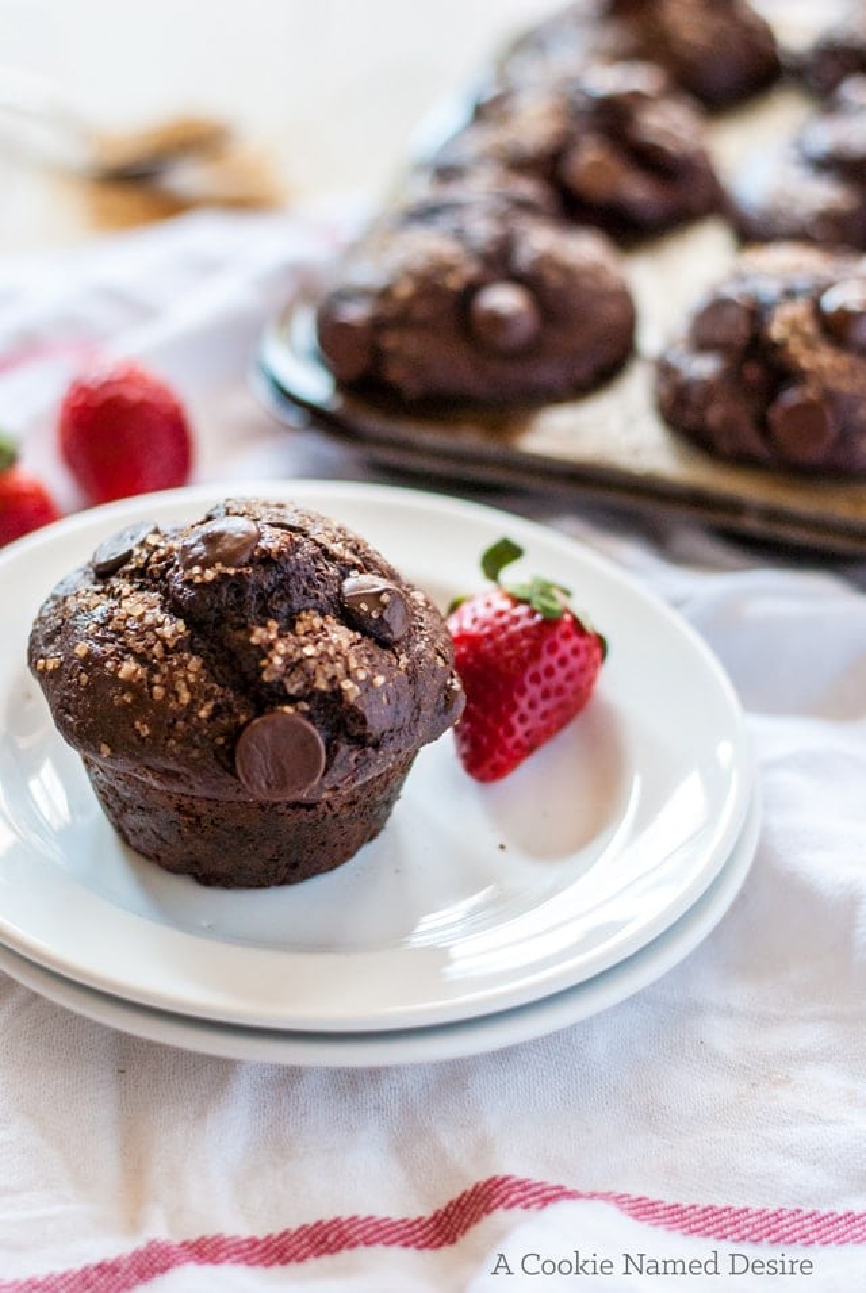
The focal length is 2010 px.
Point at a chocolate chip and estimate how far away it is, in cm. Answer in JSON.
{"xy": [279, 756], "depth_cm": 35.7}
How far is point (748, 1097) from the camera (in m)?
0.372
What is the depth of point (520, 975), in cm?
35.4
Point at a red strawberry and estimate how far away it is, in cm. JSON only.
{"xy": [518, 667], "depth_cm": 41.0}
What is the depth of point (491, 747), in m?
0.414
